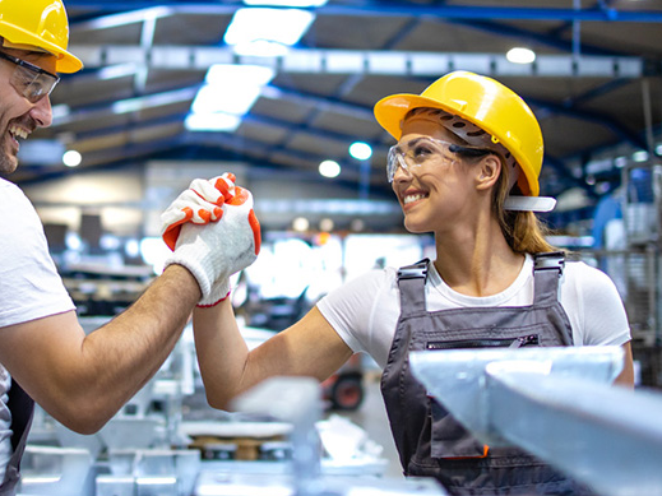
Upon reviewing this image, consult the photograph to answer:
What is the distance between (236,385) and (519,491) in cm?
79

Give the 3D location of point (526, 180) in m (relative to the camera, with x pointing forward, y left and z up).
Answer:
(2.73, -0.59, 0.21)

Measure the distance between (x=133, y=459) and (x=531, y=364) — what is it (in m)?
4.06

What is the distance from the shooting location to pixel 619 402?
824 millimetres

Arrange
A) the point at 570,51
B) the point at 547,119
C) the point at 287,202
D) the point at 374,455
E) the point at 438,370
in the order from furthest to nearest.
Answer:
the point at 287,202 > the point at 547,119 > the point at 570,51 > the point at 374,455 > the point at 438,370

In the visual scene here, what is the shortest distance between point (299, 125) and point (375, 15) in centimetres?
919

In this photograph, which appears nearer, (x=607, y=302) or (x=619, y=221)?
(x=607, y=302)

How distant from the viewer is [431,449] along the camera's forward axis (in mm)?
2189

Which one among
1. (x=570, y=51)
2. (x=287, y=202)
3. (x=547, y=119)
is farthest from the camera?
(x=287, y=202)

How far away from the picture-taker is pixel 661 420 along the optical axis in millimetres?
750

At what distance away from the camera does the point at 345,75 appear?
18041 millimetres

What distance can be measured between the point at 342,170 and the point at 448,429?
26659mm

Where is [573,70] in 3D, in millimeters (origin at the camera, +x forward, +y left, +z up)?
(11338, -3055, 2268)

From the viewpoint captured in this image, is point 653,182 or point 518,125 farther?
point 653,182

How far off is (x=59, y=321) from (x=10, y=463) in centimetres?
37

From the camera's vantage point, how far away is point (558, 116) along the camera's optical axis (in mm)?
18798

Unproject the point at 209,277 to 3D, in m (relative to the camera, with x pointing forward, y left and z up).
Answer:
(1.99, 0.28, -0.07)

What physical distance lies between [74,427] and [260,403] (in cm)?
94

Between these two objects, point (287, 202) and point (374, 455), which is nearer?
point (374, 455)

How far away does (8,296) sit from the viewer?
5.16 ft

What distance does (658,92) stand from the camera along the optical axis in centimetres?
1658

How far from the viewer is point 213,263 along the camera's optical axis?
2040 mm

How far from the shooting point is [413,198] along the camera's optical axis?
2.59 meters
